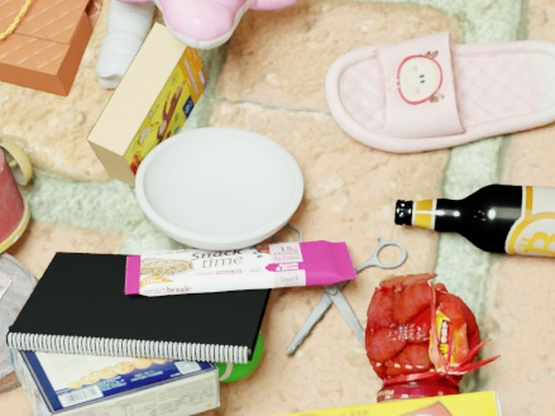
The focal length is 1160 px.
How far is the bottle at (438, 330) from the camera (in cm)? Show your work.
Edge pixels: (367, 355), (497, 356)
Actual size ~ 10.7 cm
Size in the image = sqrt((497 - 367)**2 + (356 - 355)**2) = 130 px
Depth = focal length * actual size / size in the image = 1160 * 10.7 / 130 = 95.5 cm
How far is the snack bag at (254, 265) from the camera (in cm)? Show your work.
Edge pixels: (124, 275), (351, 261)
Actual size ~ 19.8 cm
Size in the image = sqrt((351 - 124)**2 + (275 - 261)**2) = 227 px
Depth = focal length * actual size / size in the image = 1160 * 19.8 / 227 = 101.2 cm
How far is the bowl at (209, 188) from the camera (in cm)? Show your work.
Edge pixels: (134, 187), (305, 187)
Actual size ~ 15.5 cm
Size in the image = 305 - 134 = 171 px
Depth = focal length * actual size / size in the image = 1160 * 15.5 / 171 = 105.1 cm
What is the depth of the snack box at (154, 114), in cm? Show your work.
Edge pixels: (187, 45), (110, 176)
Actual size ~ 14.1 cm
Size in the image = sqrt((187 - 110)**2 + (176 - 45)**2) = 152 px
Depth = focal length * actual size / size in the image = 1160 * 14.1 / 152 = 107.6 cm
